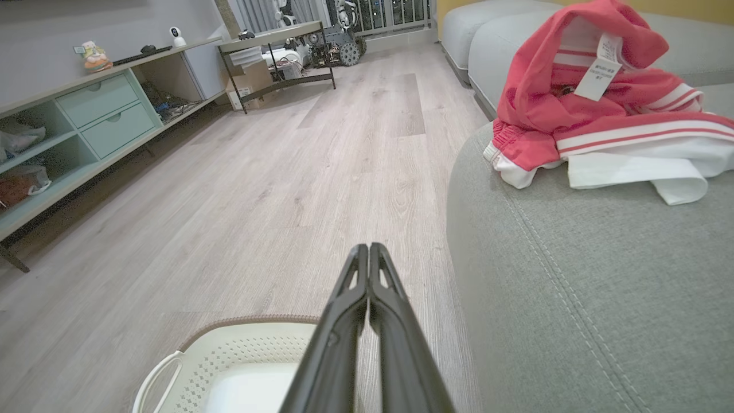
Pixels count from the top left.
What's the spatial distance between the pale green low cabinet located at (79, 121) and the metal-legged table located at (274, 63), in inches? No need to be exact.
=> around 65 inches
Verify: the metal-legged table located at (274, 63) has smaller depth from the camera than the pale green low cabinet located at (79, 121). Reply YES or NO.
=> NO
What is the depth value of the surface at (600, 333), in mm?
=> around 202 millimetres
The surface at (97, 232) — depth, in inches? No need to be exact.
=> around 46 inches
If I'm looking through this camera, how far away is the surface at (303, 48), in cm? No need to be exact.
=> around 326 centimetres
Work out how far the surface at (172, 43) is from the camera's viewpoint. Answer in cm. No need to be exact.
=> around 219 centimetres
